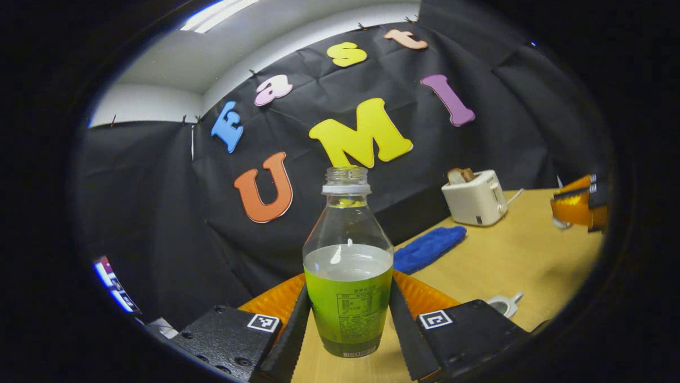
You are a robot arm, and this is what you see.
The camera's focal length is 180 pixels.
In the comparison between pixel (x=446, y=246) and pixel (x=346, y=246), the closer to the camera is pixel (x=346, y=246).
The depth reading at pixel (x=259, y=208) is 696 mm.
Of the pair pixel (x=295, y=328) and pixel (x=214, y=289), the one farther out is pixel (x=214, y=289).
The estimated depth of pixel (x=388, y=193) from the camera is 610 mm.
